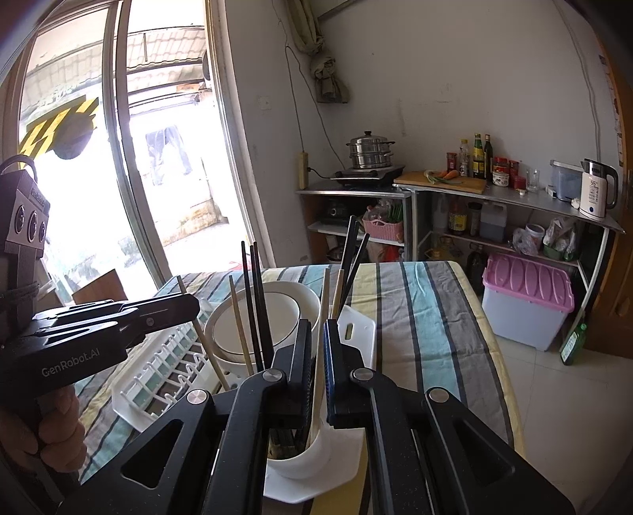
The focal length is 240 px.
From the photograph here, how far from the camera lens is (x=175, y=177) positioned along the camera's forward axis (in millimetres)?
2436

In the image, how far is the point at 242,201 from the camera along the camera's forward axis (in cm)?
138.4

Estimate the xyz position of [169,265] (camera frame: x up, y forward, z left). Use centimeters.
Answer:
(0.1, 113.1, 76.9)

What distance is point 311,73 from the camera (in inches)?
51.20

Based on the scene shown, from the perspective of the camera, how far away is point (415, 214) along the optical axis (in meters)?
1.11

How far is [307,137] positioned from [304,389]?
5.337 ft

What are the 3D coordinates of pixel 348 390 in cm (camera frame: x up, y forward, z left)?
(-4.2, 7.5, -1.2)

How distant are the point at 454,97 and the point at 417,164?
527 millimetres

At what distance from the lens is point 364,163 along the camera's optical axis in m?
1.28

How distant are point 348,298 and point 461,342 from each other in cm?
20.8

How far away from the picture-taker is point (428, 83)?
104.3cm

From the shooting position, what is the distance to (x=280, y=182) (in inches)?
55.41

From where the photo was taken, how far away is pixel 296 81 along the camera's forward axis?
1.25 meters

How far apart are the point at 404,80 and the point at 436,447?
1708mm

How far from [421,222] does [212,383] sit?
1.22 metres

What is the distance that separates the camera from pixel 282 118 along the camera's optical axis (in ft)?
4.20

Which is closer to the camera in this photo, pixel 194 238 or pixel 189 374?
pixel 189 374

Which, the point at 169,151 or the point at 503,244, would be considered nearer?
the point at 503,244

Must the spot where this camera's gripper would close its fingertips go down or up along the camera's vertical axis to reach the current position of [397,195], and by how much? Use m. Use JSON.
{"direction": "up", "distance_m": 0.369}

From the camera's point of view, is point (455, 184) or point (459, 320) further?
point (455, 184)

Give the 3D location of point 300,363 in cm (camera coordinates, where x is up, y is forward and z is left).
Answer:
(-3.6, 8.5, 0.5)

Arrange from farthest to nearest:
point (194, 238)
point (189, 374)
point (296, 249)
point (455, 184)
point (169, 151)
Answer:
point (194, 238)
point (169, 151)
point (296, 249)
point (455, 184)
point (189, 374)

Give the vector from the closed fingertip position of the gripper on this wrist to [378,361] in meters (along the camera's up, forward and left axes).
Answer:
(-0.089, 0.168, -0.083)

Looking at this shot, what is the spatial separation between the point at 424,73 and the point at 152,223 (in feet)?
5.76

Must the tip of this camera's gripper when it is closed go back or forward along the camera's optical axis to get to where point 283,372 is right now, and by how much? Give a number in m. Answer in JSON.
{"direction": "back", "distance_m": 0.050}

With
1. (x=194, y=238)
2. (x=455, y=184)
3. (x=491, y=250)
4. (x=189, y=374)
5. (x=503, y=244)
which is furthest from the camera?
(x=194, y=238)

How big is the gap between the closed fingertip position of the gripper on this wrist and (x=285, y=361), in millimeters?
41
